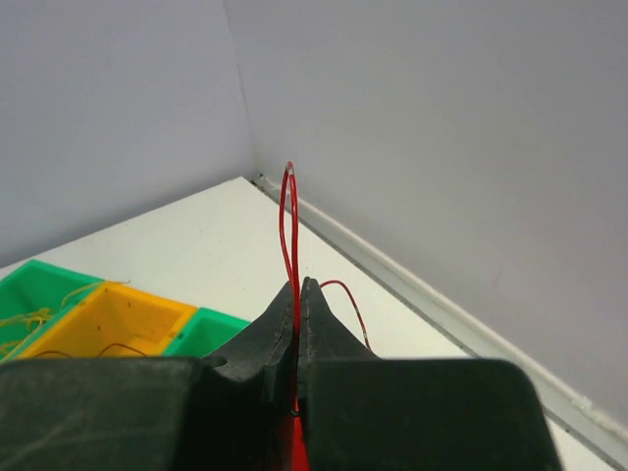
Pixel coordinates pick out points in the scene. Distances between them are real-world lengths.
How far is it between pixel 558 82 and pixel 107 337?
1.489ft

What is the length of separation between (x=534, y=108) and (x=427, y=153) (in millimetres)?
117

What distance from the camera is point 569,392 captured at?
1.129 feet

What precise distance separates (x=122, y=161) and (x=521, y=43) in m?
0.57

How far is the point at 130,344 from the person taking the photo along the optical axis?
1.377 ft

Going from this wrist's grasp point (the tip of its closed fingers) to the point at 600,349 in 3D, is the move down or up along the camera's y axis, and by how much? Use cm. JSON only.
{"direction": "down", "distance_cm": 7.1}

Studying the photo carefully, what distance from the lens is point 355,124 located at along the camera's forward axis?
457 millimetres

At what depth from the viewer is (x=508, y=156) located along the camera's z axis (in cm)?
30.7

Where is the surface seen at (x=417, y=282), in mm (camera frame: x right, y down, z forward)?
(123, 53, 471)

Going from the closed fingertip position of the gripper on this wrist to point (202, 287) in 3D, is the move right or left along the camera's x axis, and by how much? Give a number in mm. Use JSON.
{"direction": "left", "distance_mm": 139}

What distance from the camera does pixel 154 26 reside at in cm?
55.4

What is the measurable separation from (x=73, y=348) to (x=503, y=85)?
0.44 metres

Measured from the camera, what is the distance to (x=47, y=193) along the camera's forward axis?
575mm

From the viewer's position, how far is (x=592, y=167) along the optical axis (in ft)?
0.85

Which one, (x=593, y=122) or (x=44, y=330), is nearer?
(x=593, y=122)

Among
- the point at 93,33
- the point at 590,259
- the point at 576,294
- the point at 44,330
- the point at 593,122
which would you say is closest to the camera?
the point at 593,122

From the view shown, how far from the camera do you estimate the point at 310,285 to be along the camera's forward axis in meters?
0.14

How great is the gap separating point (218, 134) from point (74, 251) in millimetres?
300

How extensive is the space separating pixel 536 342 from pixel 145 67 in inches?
24.31

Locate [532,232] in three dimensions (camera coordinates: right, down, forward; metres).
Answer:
(0.179, -0.005, 0.318)

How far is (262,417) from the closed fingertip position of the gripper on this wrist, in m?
0.10

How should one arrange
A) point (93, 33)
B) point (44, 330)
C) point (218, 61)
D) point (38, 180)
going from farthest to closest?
point (218, 61), point (38, 180), point (93, 33), point (44, 330)

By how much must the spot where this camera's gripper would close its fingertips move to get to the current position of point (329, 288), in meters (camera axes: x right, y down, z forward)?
(0.021, 0.042, 0.322)

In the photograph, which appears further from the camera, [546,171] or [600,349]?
[600,349]

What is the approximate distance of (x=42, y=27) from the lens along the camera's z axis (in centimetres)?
48.6

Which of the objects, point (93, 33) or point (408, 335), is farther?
point (93, 33)

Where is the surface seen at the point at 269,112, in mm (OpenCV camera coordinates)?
(-76, -204, 628)
